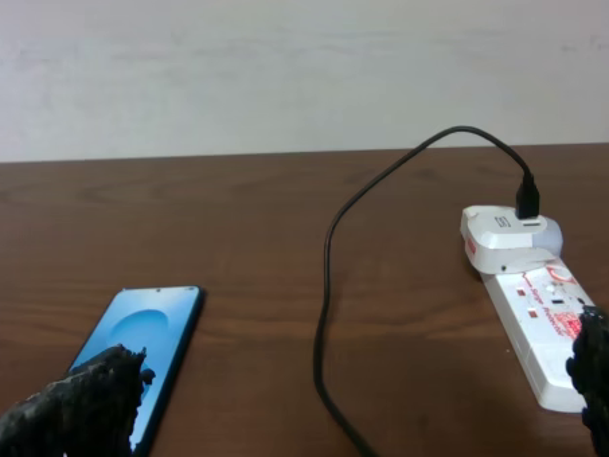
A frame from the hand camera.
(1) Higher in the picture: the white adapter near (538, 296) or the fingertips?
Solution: the white adapter near (538, 296)
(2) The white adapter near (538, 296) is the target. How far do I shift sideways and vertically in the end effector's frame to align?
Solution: right by 14.4 centimetres; down by 11.6 centimetres
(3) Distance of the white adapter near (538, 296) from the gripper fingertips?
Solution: roughly 26.7 centimetres
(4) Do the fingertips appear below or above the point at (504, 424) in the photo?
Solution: above
